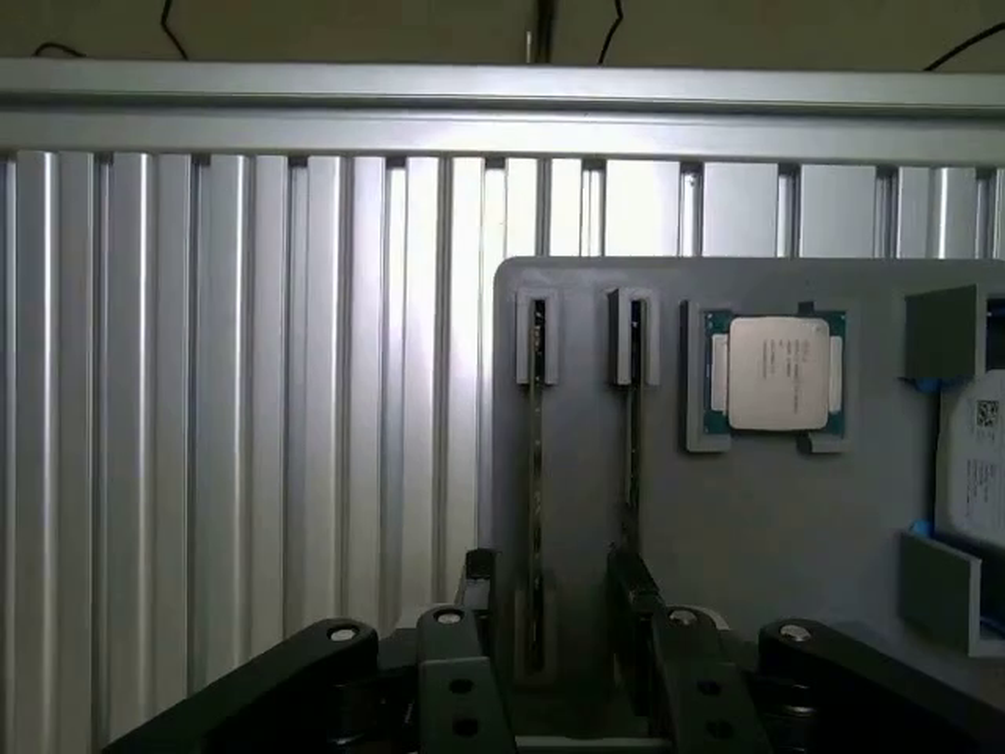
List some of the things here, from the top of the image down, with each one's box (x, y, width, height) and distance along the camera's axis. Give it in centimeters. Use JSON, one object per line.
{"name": "gray plastic tray", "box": [481, 259, 524, 448], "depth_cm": 24.3}
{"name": "computer processor chip", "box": [725, 316, 107, 116], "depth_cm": 22.8}

